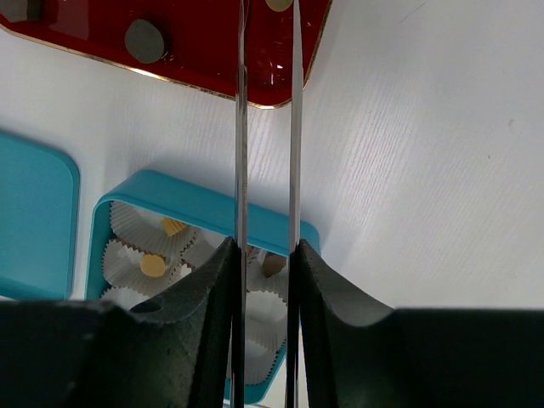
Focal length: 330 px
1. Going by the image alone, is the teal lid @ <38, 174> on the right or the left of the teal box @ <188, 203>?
Left
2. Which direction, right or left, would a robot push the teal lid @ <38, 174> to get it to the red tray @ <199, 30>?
Right
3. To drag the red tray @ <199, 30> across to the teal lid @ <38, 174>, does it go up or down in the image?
Down
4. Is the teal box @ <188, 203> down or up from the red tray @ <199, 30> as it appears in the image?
Down
